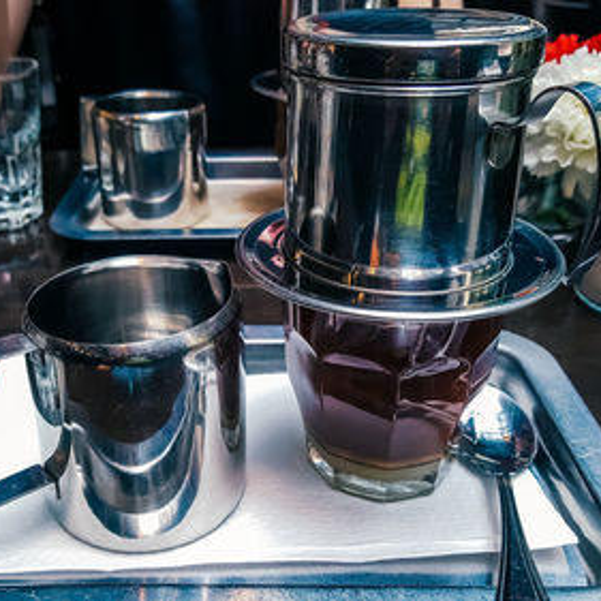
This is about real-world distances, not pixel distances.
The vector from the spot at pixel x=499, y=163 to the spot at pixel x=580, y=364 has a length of 13.6 cm.
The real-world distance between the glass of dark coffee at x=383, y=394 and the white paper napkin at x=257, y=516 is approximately 4.9 cm.
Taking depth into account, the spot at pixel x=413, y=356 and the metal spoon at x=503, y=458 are 5.2 cm apart.
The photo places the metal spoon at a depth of 31.0 cm.
